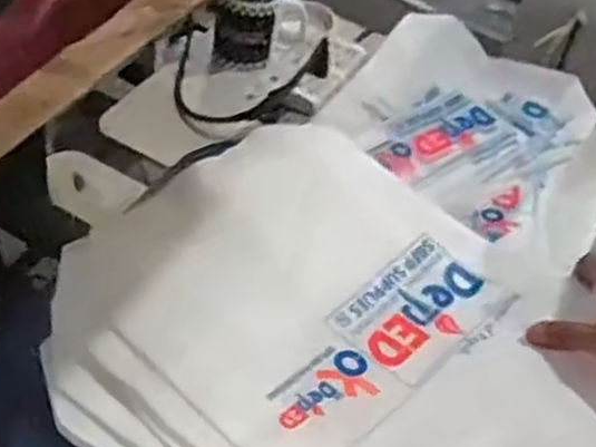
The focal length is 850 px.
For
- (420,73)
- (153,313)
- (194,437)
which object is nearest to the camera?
(194,437)

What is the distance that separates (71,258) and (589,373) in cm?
37.7

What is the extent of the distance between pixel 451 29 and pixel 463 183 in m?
0.263

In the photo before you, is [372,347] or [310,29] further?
[310,29]

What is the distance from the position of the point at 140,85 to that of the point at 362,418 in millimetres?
628

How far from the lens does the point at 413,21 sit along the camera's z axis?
113.9cm

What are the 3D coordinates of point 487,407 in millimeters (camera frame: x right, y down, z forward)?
(131, 129, 598)

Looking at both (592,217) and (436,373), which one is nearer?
(436,373)

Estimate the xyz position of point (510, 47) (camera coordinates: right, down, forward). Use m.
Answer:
(0.290, -0.237, 1.264)

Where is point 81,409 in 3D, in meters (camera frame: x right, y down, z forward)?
(-0.146, 0.125, 0.555)

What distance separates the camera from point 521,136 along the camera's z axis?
1.060m

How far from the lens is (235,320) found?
0.627 m

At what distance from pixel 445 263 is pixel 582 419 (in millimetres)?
172

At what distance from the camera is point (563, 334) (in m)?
0.626

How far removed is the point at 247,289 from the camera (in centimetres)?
64.7

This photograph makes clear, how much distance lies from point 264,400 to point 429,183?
18.18 inches

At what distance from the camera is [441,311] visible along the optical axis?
67.2 cm

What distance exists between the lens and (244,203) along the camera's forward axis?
0.692 m

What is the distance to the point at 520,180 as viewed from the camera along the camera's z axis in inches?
40.42

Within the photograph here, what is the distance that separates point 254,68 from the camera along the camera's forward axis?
1152mm

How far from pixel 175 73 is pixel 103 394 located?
0.606 meters

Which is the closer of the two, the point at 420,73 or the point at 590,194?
the point at 590,194

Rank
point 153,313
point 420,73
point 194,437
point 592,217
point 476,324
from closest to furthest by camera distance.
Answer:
point 194,437 → point 153,313 → point 476,324 → point 592,217 → point 420,73
